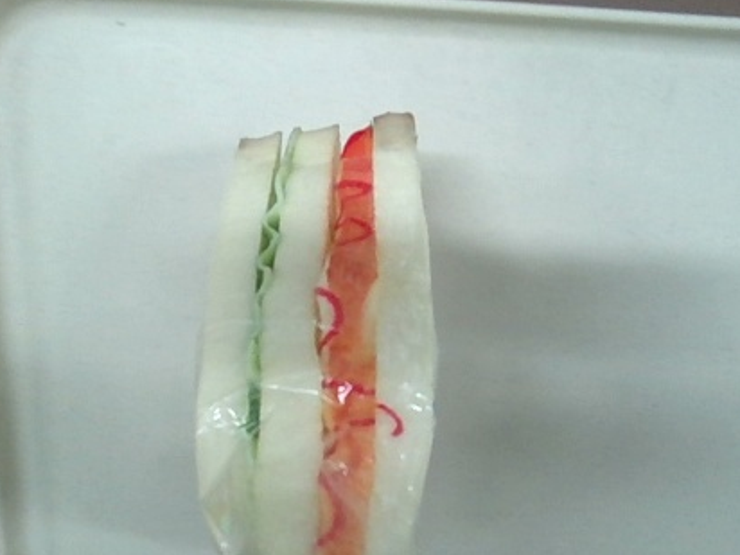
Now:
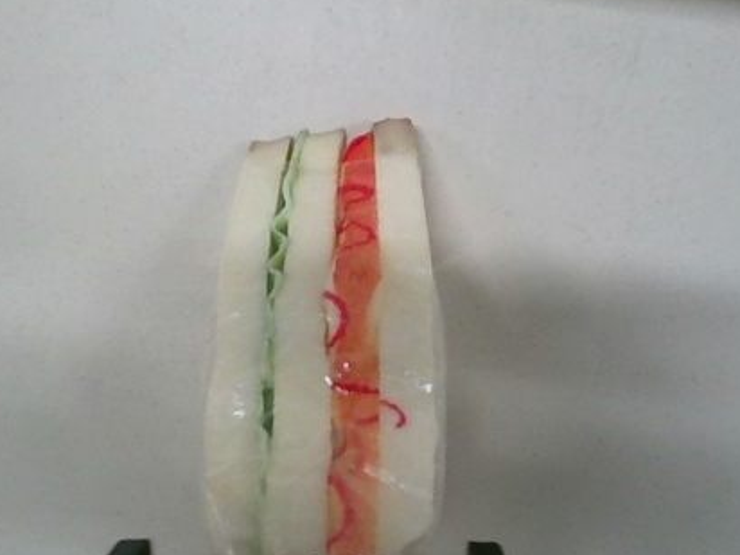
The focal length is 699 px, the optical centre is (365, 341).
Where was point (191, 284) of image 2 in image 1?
hidden
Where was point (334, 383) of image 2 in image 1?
moved
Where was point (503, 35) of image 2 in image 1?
[562, 78]
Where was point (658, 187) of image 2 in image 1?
[694, 195]
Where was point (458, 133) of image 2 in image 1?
[528, 161]
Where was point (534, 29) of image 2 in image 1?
[587, 72]
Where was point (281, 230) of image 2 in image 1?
moved
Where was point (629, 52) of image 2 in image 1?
[666, 87]
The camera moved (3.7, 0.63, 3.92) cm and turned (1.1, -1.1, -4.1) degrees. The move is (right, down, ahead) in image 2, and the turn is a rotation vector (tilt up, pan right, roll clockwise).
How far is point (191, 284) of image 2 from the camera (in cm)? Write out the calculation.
In image 1: hidden, so can't triangulate
Estimated depth ≈ 21.1 cm
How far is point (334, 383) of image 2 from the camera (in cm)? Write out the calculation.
In image 1: it moved, so can't triangulate
Estimated depth ≈ 14.8 cm
